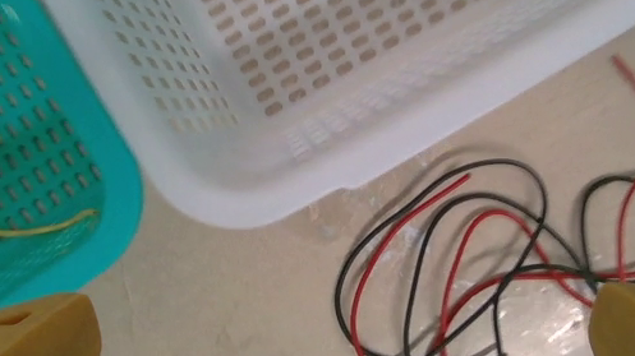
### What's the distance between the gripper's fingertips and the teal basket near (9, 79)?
about 27.1 cm

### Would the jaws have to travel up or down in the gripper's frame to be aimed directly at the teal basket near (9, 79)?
down

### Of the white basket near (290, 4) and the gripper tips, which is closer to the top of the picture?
the white basket near (290, 4)

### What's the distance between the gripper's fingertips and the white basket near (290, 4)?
about 22.6 cm

